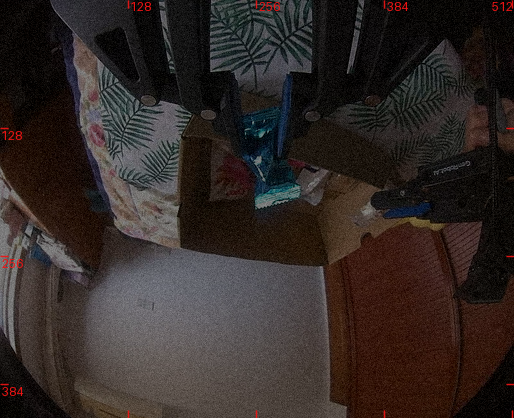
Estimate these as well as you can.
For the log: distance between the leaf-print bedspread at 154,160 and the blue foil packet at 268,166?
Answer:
27.7 centimetres
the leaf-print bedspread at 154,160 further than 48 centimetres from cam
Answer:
no
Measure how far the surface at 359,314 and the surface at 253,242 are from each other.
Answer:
105.1 centimetres
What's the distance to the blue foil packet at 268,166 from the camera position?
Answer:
11.9 centimetres
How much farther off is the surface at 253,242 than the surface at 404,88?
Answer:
17.2 centimetres
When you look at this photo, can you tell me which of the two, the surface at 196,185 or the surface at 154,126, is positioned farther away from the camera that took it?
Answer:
the surface at 196,185
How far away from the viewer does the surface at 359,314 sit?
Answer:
97.1 centimetres
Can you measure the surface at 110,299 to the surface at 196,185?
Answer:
191.2 centimetres
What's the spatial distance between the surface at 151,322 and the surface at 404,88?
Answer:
212.4 centimetres
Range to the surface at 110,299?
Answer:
132.4 centimetres
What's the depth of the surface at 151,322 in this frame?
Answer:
138.5 centimetres
